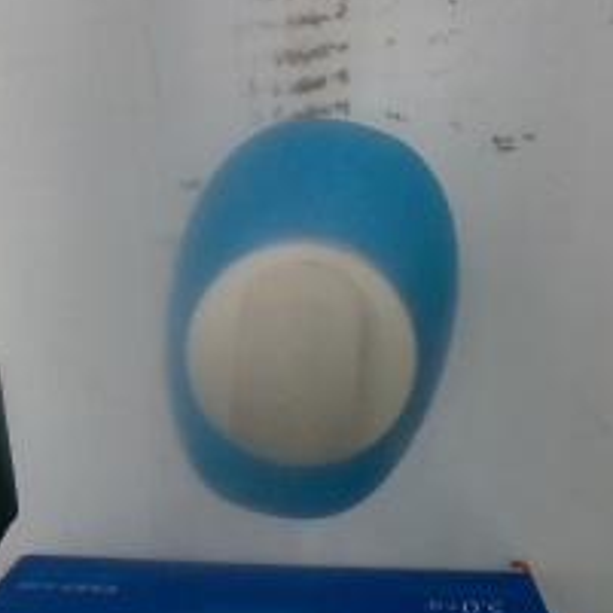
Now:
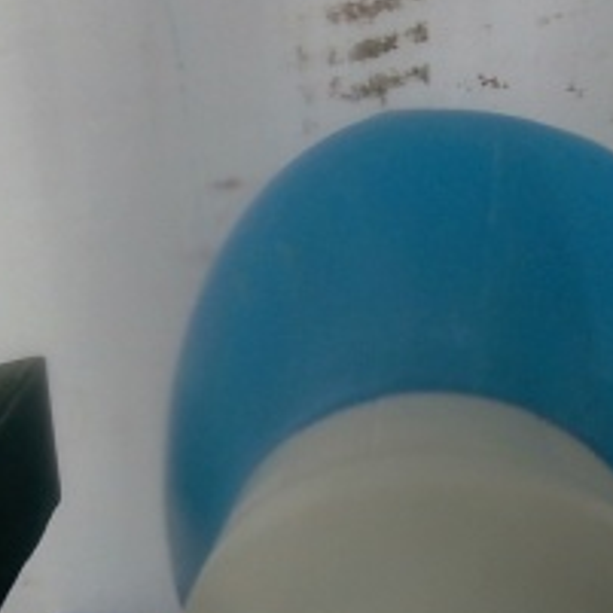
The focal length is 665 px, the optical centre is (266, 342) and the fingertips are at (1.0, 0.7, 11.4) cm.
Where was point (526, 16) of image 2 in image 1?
[420, 68]
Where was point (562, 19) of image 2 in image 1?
[447, 72]
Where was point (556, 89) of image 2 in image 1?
[442, 125]
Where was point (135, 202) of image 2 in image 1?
[114, 196]
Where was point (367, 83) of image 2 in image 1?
[302, 111]
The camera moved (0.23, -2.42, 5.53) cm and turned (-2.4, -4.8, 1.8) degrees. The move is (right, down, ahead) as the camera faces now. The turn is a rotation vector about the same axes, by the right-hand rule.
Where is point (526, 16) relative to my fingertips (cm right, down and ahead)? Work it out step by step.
In image 1: (420, 68)
Lens distortion: small
Without the rotation = (420, 68) rotated by (2.4, 4.8, -1.8) degrees = (474, 22)
Shift in x = 474 − 526 = -52 px
Pixels from centre = 474 − 266 = 208 px
Depth = (focal length × move right − pixels from centre × move ahead) / shift = (665 × 0.23 − 208 × 5.53) / (-52) = (152.95 − 1150.24) / (-52) = -997.29 / (-52) = 19.2 cm
Right of the camera = (x − centre x) × depth / focal length = (526 − 266) × 19.2 / 665 = 7.5 cm
Down from the camera = (y − centre y) × depth / focal length = (16 − 342) × 19.2 / 665 = -9.4 cm
Offset = (right, down, depth) − fingertips = (7.5, -9.4, 19.2) − (1.0, 0.7, 11.4) = (6.5, -10.1, 7.8) cm
Between the fingers? no
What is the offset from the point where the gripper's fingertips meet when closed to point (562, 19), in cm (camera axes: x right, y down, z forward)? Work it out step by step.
In image 1: (447, 72)
Lens distortion: small
Without the rotation = (447, 72) rotated by (2.4, 4.8, -1.8) degrees = (503, 24)
Shift in x = 503 − 562 = -59 px
Pixels from centre = 503 − 266 = 237 px
Depth = (focal length × move right − pixels from centre × move ahead) / shift = (665 × 0.23 − 237 × 5.53) / (-59) = (152.95 − 1310.61) / (-59) = -1157.66 / (-59) = 19.6 cm
Right of the camera ≈ 8.9 cm
Down from the camera ≈ -9.7 cm
Offset = (right, down, depth) − fingertips = (8.9, -9.7, 19.6) − (1.0, 0.7, 11.4) = (7.9, -10.4, 8.2) cm
Between the fingers? no
